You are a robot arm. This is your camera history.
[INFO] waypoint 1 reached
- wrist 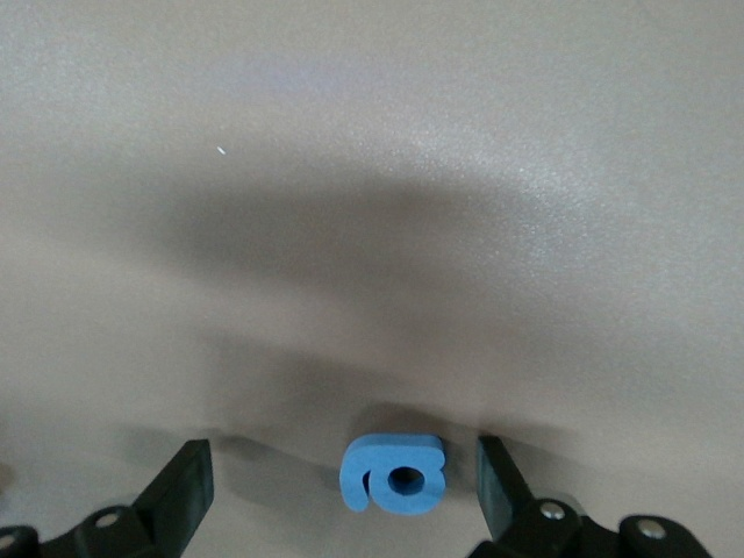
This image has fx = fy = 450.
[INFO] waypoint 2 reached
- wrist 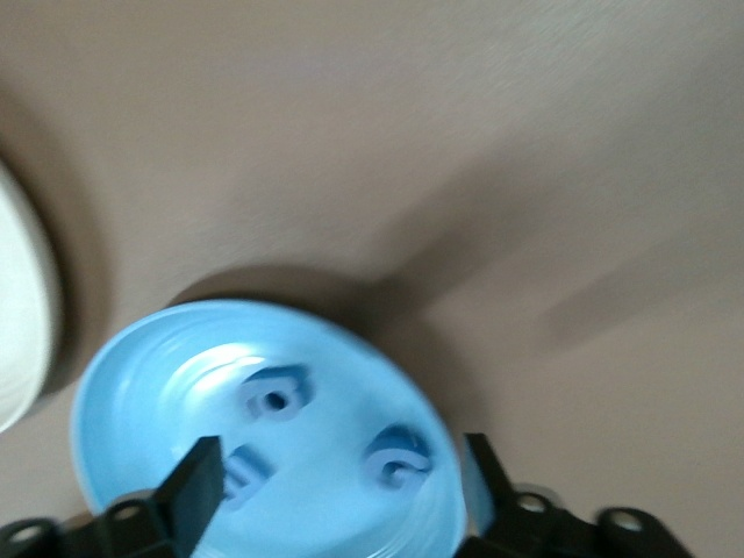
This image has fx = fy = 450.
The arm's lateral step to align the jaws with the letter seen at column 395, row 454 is 20 millimeters to the right.
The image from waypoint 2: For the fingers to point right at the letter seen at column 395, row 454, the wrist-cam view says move down.
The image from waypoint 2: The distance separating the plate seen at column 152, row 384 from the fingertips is 106 millimeters.
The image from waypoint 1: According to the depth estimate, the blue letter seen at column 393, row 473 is 148 millimeters from the camera.
